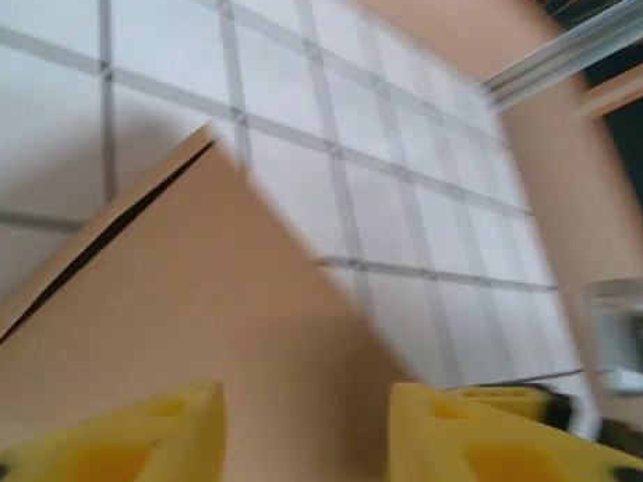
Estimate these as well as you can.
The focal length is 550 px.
* **estimated 3D distance, the spot at 343,36 to the spot at 77,114:** 32.0 cm
* **estimated 3D distance, the spot at 518,251 to the spot at 391,227:** 26.1 cm
* **estimated 3D distance, the spot at 301,474 to the spot at 413,216:** 30.1 cm
